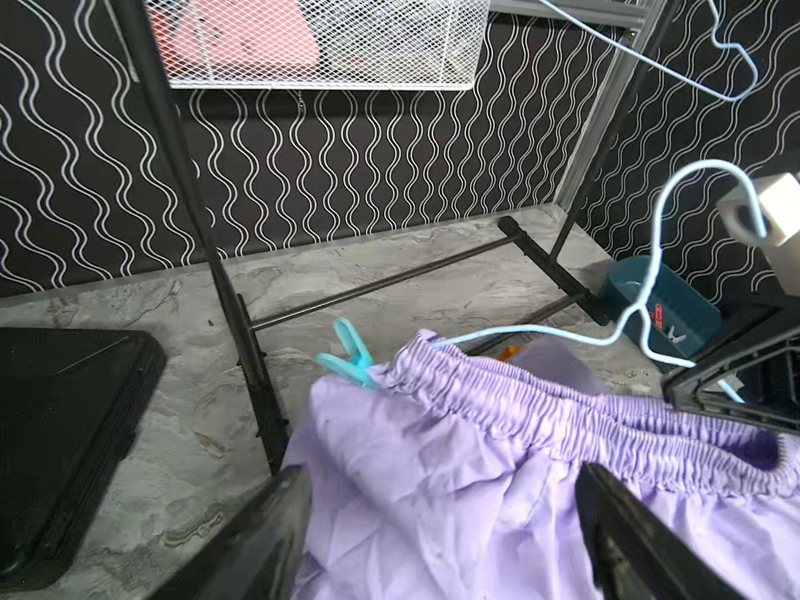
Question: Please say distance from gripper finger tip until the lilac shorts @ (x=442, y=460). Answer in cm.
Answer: 10.2

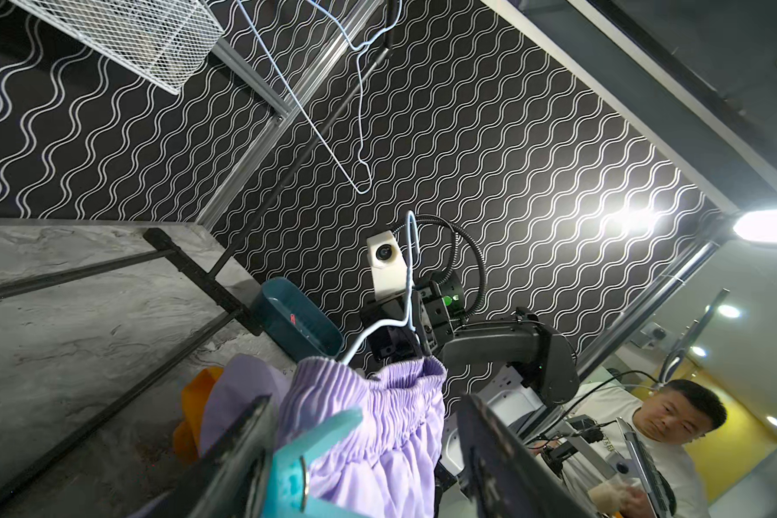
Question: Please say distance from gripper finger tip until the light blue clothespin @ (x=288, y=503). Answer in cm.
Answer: 3.4

